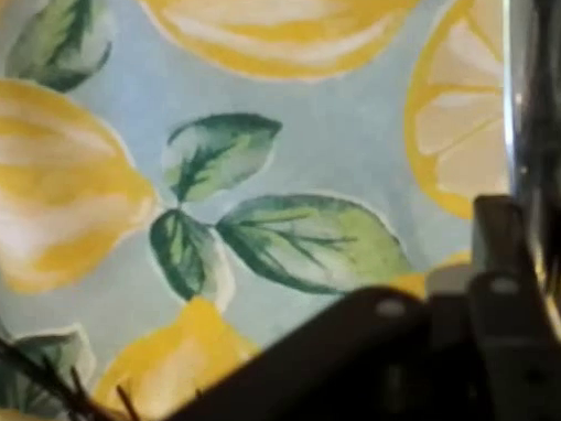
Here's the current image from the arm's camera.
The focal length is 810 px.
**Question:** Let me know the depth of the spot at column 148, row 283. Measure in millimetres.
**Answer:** Looks like 262 millimetres.

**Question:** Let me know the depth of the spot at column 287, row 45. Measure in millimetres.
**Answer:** Looks like 222 millimetres.

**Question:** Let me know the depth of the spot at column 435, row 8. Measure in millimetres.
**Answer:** Looks like 206 millimetres.

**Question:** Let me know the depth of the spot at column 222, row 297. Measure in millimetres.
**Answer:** Looks like 258 millimetres.

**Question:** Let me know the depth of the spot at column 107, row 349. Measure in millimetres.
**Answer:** Looks like 273 millimetres.

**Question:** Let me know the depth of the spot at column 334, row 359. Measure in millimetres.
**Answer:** Looks like 109 millimetres.

